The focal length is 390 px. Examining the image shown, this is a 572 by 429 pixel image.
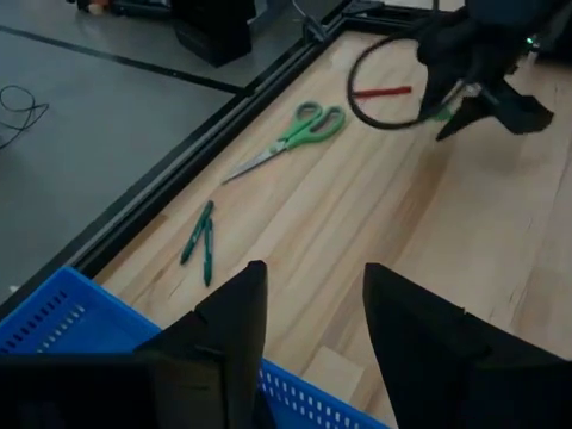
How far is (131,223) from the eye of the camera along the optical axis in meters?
0.444

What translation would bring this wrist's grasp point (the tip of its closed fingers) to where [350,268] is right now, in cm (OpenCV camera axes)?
(5.4, 3.4, 27.1)

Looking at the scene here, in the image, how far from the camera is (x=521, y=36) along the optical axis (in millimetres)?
346

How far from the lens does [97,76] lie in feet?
8.335

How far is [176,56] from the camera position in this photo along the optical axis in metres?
2.576

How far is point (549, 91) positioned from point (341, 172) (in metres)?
0.313

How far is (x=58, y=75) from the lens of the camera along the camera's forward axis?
262.1 centimetres

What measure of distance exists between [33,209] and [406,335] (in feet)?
6.878

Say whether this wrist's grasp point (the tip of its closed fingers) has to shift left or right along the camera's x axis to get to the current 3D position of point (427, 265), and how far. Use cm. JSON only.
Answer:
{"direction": "right", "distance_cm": 12.6}

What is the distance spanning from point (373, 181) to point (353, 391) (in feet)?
0.775

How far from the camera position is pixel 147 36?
2.838m

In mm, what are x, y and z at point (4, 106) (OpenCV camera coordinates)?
(-1799, -688, 2449)

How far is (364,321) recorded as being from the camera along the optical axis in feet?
1.129

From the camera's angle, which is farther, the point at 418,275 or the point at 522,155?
the point at 522,155

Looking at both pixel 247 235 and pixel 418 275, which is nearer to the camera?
pixel 418 275

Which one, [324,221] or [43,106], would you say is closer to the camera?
[324,221]

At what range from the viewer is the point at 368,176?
45.7cm

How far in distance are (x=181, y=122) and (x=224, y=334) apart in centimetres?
215.2

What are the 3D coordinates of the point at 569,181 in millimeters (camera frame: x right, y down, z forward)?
(306, -35, 412)

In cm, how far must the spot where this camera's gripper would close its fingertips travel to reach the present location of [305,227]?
31.3

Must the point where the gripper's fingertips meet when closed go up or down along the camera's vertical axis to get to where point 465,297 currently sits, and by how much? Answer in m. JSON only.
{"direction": "down", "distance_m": 0.055}

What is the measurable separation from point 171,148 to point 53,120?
2.902 feet

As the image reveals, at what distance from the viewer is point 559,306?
32.7 cm

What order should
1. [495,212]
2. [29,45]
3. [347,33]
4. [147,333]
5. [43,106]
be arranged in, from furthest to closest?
[29,45] → [43,106] → [347,33] → [495,212] → [147,333]

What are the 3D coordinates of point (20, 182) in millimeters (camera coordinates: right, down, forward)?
(-1337, -159, 1934)

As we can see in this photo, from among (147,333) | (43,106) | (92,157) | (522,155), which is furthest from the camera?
(43,106)

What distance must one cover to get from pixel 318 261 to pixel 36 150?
2.233 meters
